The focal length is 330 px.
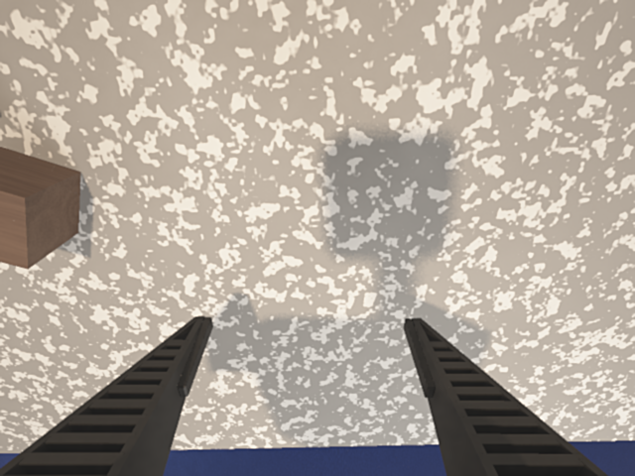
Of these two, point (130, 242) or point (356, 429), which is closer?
point (130, 242)

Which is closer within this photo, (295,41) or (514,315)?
(295,41)

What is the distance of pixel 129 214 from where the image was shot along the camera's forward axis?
0.445 ft

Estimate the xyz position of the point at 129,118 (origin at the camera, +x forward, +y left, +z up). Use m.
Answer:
(0.118, 0.067, 0.042)

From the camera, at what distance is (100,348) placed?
0.170 m

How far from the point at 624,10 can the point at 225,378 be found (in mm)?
220

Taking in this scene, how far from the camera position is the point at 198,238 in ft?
0.462

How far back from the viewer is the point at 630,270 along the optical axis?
149mm

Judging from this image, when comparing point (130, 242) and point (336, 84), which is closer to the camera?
point (336, 84)

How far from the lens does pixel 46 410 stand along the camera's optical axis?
193 millimetres

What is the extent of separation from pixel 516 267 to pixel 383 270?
5.9cm

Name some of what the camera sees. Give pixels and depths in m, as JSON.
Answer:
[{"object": "cube", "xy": [36, 207], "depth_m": 0.109}]

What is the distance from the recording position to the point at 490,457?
69 millimetres

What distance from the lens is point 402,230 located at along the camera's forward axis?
13.9 cm

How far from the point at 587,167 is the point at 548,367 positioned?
0.362ft

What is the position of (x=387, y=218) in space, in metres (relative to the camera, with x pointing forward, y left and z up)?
(0.137, -0.029, 0.008)

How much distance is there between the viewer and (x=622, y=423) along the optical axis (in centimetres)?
20.1

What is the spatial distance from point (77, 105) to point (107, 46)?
24 mm
